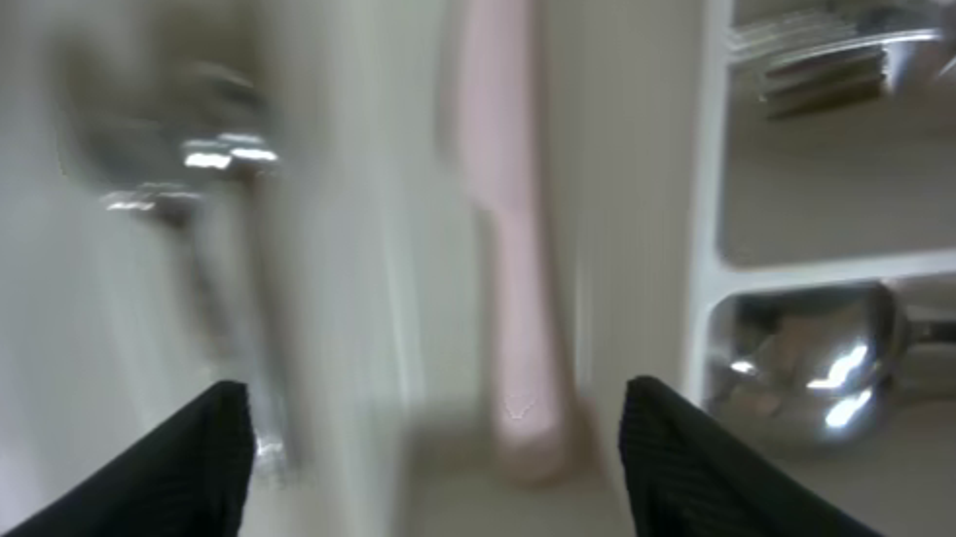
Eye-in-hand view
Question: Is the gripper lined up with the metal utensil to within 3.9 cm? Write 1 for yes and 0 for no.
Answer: 0

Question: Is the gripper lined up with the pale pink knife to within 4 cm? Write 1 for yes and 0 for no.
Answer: 1

